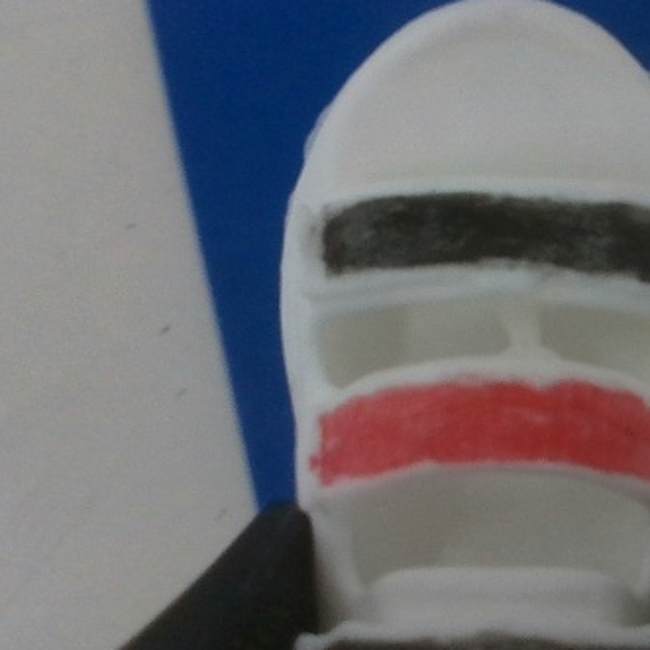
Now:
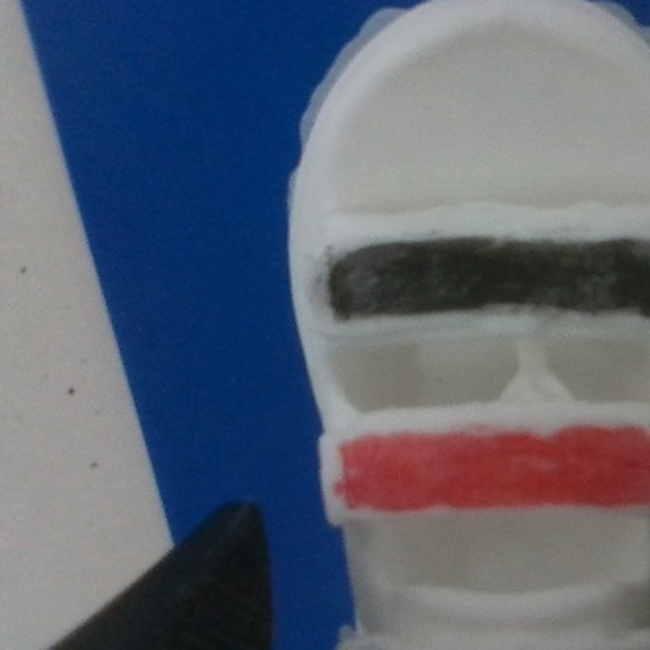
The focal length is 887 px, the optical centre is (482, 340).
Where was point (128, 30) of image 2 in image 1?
[232, 28]
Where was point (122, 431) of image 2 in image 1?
[207, 365]
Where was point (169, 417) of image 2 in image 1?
[247, 353]
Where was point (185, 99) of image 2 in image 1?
[276, 84]
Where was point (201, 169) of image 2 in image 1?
[286, 143]
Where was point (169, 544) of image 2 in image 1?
[240, 465]
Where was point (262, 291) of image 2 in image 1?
hidden
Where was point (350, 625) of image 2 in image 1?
hidden
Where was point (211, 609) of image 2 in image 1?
on the gripper
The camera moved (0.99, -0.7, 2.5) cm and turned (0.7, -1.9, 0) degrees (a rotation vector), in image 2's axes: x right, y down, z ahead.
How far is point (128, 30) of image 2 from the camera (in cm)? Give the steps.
In image 1: (232, 28)
Lens distortion: small
Without the rotation = (232, 28) rotated by (-0.7, 1.9, 0) degrees = (264, 43)
Parallax in x = 264 − 128 = 136 px
Pixels from centre = 264 − 482 = -218 px
Depth = (focal length × move right − pixels from centre × move ahead) ÷ parallax = (887 × 0.99 − (-218) × 2.5) ÷ 136 = (878.13 − (-545)) ÷ 136 = 1423.13 ÷ 136 = 10.5 cm
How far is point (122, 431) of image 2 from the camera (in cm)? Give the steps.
In image 1: (207, 365)
Lens distortion: small
Without the rotation = (207, 365) rotated by (-0.7, 1.9, 0) degrees = (239, 376)
Parallax in x = 239 − 122 = 117 px
Pixels from centre = 239 − 482 = -243 px
Depth = (focal length × move right − pixels from centre × move ahead) ÷ parallax = (887 × 0.99 − (-243) × 2.5) ÷ 117 = (878.13 − (-607.5)) ÷ 117 = 1485.63 ÷ 117 = 12.7 cm
